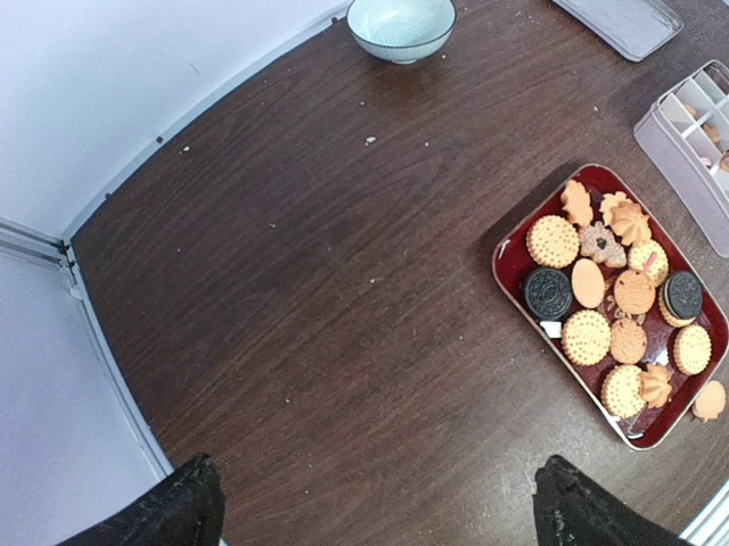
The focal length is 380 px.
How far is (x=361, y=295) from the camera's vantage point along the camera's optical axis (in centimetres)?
33.4

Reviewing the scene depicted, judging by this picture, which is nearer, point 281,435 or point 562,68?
point 281,435

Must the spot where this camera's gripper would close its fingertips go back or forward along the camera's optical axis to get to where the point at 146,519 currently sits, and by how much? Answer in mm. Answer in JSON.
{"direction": "back", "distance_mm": 35}

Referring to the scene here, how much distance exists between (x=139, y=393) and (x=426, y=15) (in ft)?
1.68

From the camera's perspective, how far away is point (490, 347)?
1.029 feet

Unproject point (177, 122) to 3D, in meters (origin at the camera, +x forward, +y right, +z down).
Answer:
(0.411, -0.248, -0.205)

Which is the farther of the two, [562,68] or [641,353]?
[562,68]

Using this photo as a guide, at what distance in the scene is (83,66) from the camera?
26.8 cm

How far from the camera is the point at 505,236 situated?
330 millimetres

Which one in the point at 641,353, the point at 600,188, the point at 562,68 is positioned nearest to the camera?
the point at 641,353

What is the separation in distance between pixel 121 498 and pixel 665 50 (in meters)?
0.85

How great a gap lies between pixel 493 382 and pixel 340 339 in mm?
138

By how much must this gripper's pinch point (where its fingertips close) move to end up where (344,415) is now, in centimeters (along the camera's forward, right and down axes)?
(22.4, -2.7, 6.0)

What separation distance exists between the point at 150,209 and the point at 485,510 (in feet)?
1.51

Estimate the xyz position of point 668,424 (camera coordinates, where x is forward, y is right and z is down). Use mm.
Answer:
(264, 269, 128)

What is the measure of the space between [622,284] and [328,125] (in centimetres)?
32.5

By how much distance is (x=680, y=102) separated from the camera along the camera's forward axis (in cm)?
28.2

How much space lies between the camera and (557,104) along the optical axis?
0.35 metres

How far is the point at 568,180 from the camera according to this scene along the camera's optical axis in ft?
1.02

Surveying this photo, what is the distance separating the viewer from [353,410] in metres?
0.32

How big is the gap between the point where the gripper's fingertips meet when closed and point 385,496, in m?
0.24

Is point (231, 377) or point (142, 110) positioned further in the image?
point (142, 110)

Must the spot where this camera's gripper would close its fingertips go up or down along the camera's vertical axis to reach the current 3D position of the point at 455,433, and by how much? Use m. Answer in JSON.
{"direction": "down", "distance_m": 0.073}

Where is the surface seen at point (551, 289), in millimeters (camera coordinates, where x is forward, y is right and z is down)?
(301, 150, 4)

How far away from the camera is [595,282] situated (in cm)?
30.2

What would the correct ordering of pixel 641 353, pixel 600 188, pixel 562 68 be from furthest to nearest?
1. pixel 562 68
2. pixel 600 188
3. pixel 641 353

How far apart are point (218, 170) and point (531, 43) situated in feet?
1.28
